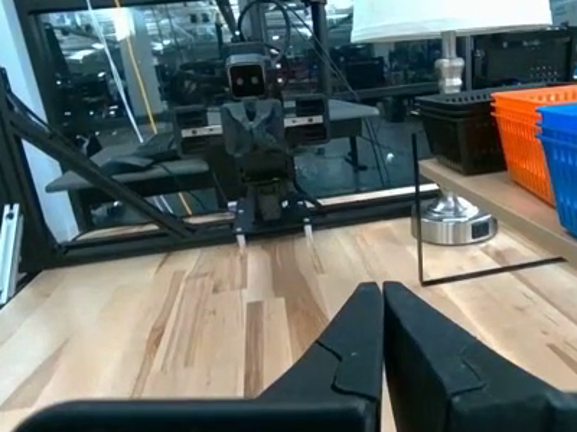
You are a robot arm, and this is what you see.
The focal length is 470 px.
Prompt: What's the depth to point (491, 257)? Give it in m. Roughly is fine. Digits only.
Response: 0.57

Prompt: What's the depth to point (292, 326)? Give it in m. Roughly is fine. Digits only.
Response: 0.49

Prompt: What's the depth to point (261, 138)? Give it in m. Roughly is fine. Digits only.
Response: 0.56

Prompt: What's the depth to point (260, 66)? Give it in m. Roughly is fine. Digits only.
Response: 0.59

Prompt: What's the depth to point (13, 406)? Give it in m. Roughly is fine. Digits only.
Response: 0.43

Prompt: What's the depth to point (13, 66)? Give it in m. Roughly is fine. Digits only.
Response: 2.58

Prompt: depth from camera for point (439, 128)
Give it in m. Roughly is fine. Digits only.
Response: 0.44

